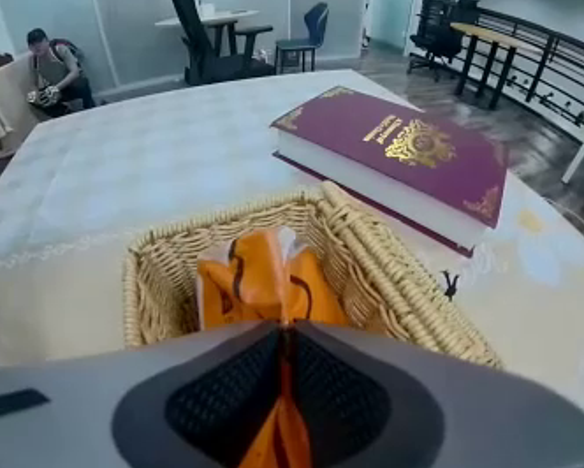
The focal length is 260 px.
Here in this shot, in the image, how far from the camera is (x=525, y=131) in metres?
1.848

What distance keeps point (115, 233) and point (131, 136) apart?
0.751ft

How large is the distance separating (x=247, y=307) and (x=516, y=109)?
3.421 m

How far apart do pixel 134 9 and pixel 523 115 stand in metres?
4.121

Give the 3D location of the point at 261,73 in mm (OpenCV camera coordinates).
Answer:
(-206, -1050, 1530)

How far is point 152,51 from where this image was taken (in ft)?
7.043

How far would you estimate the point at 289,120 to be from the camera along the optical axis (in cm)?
32.0

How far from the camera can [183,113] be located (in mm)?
448

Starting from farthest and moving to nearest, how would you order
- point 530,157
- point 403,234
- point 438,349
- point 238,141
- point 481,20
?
point 481,20 → point 530,157 → point 238,141 → point 403,234 → point 438,349

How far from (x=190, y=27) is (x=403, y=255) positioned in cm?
161.3

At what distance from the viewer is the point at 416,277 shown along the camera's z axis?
13.7cm

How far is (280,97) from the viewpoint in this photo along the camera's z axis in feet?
1.595

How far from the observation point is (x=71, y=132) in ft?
1.393

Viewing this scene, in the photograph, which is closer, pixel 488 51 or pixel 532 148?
pixel 532 148

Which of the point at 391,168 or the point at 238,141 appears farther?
the point at 238,141

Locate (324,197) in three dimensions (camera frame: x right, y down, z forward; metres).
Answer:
(0.022, -0.024, 0.175)

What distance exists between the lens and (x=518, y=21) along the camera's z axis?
180.8cm

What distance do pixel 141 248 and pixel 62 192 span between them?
0.306 meters

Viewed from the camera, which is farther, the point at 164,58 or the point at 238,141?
the point at 164,58

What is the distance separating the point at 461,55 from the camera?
7.800 ft

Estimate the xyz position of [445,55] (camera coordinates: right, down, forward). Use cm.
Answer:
(177.4, -197.2, 232.9)

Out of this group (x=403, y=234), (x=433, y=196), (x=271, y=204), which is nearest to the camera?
(x=271, y=204)

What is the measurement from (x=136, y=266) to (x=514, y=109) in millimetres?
3437
